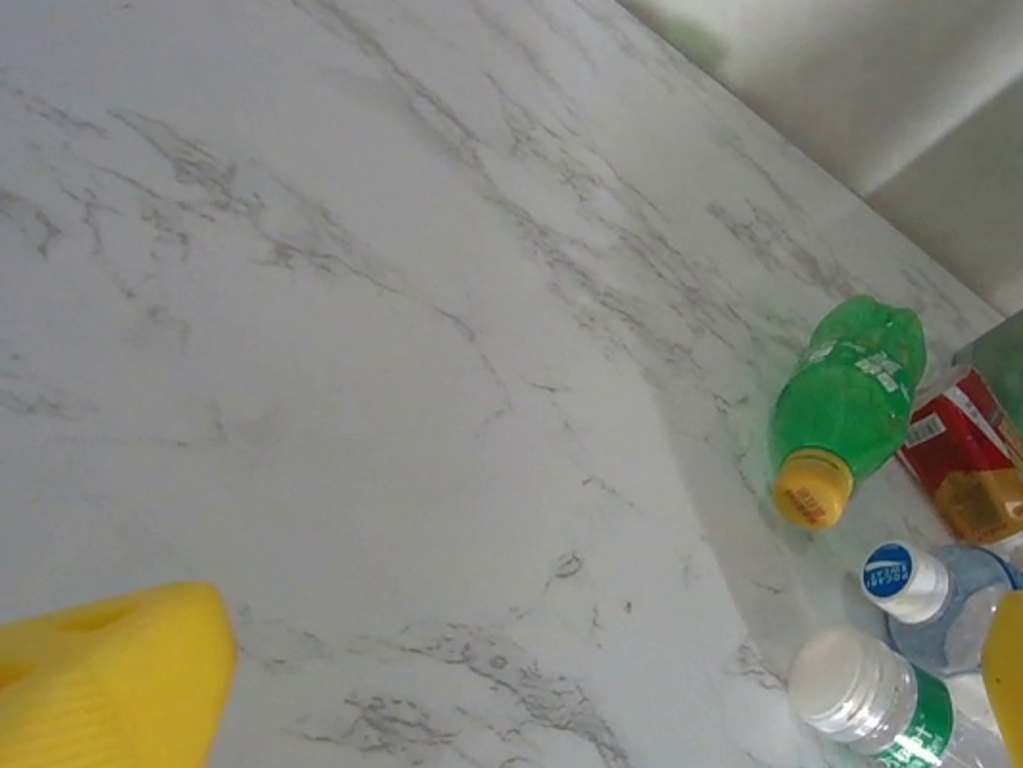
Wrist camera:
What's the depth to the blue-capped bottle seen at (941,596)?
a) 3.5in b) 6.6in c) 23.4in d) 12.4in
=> d) 12.4in
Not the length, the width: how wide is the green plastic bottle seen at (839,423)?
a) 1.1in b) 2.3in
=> b) 2.3in
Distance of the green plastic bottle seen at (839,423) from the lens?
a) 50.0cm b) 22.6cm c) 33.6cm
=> c) 33.6cm
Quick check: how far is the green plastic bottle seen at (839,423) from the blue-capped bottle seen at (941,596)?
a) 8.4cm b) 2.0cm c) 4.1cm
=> a) 8.4cm
